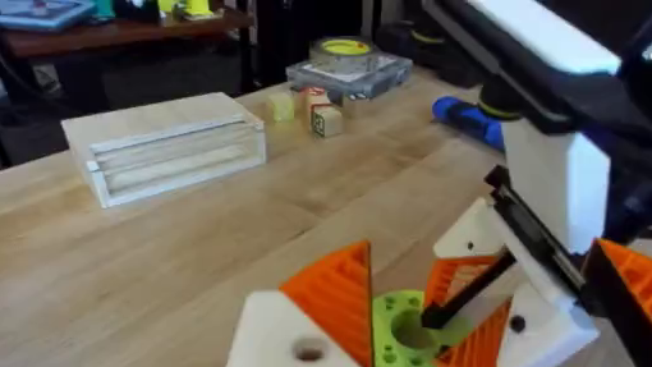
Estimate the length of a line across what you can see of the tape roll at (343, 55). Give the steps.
Physical span ≈ 10.5 cm
Opposite edges: (311, 55), (376, 55)
Span in the image = 376 - 311 = 65 px
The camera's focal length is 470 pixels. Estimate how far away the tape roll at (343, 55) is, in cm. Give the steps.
Depth = focal length · physical span / span in the image = 470 · 10.5 / 65 = 75.9 cm
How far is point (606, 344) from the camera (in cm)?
37.6
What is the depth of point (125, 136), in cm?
48.3
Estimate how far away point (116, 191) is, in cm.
47.8
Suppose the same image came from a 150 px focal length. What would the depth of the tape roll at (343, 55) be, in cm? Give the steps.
Depth = focal length · physical span / span in the image = 150 · 10.5 / 65 = 24.2 cm
